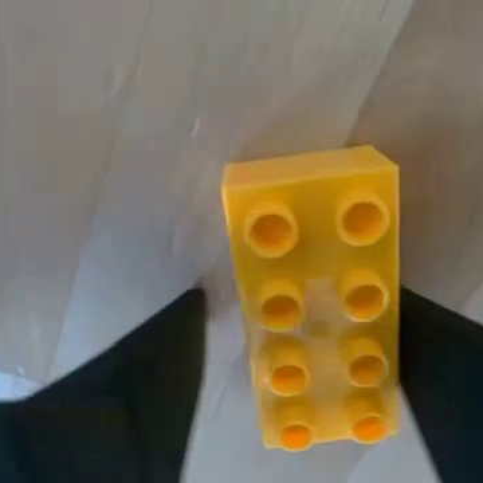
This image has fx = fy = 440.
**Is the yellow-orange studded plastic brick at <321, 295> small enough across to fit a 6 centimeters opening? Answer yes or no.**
Yes

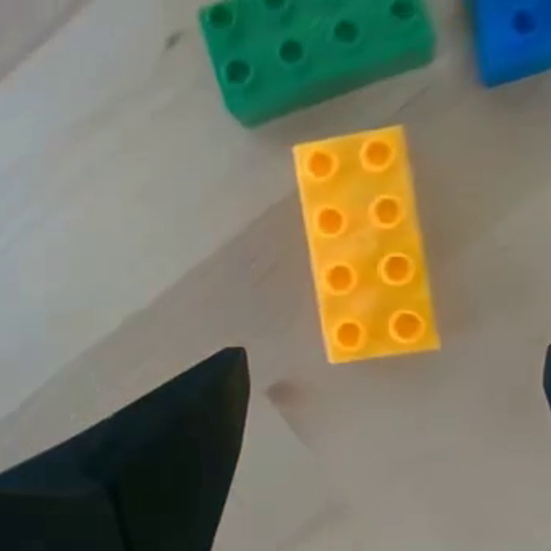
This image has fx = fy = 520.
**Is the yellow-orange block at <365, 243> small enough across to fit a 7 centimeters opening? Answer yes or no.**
Yes

